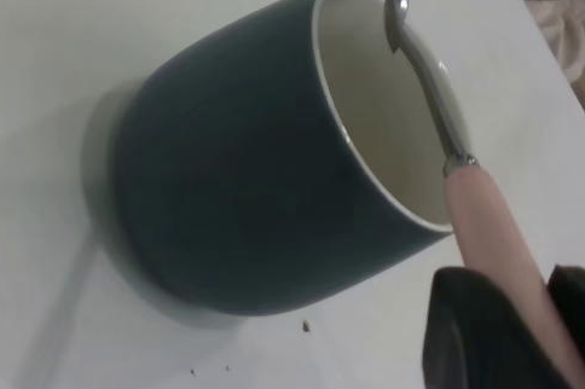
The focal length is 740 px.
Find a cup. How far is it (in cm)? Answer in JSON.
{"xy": [279, 158], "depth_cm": 19.2}
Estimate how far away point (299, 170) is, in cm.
19.0
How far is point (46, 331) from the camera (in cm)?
20.5
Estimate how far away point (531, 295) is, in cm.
12.1
